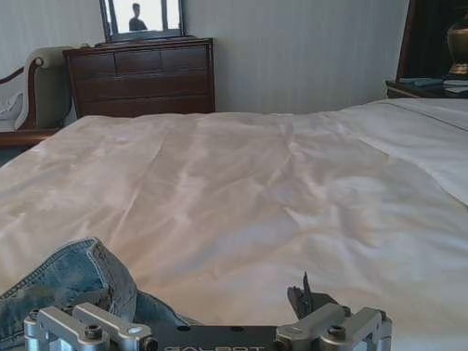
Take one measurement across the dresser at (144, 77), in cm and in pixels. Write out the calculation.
True span: about 114.0 cm
Endpoints: (70, 81), (213, 74)
Apparent span = sqrt((213 - 70)^2 + (81 - 74)^2) = 143 px
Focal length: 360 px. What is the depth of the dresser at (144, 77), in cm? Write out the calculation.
Depth = focal length * true span / apparent span = 360 * 114.0 / 143 = 287.0 cm
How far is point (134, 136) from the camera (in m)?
1.18
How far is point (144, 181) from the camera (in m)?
0.81
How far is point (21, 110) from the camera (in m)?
2.81
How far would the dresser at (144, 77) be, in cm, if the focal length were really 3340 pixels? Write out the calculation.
Depth = focal length * true span / apparent span = 3340 * 114.0 / 143 = 2662.7 cm
